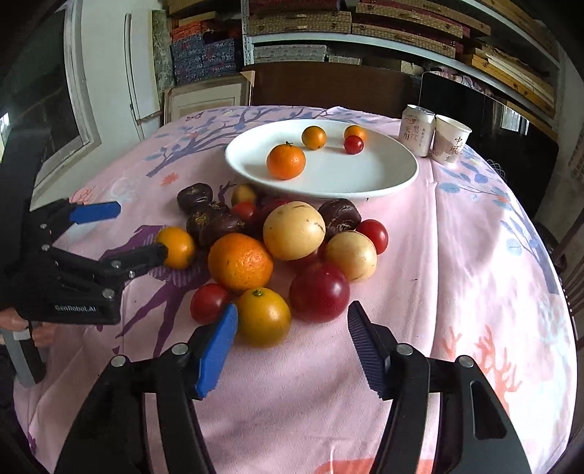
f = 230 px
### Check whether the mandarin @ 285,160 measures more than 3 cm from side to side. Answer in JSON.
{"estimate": true}

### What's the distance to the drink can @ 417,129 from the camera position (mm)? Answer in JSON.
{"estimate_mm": 304}

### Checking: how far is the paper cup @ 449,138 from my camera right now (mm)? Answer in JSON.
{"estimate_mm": 282}

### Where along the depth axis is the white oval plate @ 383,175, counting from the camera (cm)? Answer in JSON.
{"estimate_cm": 27.2}

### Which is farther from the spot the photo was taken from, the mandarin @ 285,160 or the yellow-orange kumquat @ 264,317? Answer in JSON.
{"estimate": "mandarin"}

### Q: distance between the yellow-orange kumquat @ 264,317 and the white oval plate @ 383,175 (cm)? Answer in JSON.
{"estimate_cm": 24.4}

